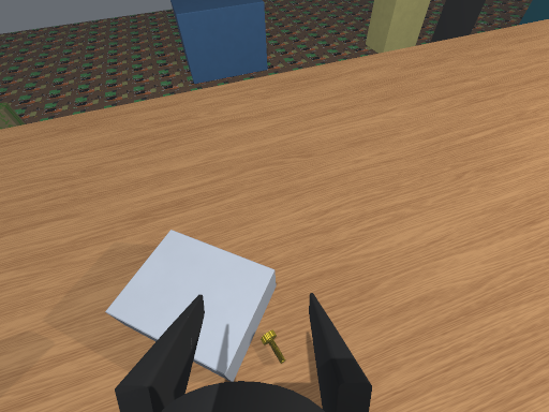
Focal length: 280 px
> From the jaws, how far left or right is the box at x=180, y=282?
7.6 cm left or so.
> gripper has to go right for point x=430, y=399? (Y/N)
Y
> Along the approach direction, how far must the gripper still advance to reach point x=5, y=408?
Approx. 3.2 cm.
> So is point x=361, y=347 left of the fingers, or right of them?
My answer: right.
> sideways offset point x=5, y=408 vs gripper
Should be 21.7 cm left.
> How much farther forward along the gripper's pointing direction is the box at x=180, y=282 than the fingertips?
About 8.4 cm, forward only.
